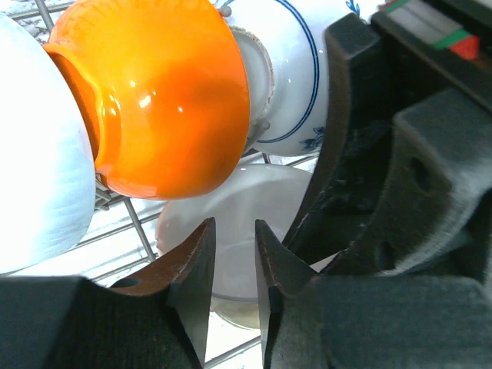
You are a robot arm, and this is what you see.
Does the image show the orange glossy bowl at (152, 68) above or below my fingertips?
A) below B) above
B) above
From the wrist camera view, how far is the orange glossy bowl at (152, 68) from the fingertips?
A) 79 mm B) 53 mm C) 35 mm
A) 79 mm
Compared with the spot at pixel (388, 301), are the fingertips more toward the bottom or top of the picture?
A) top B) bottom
A) top
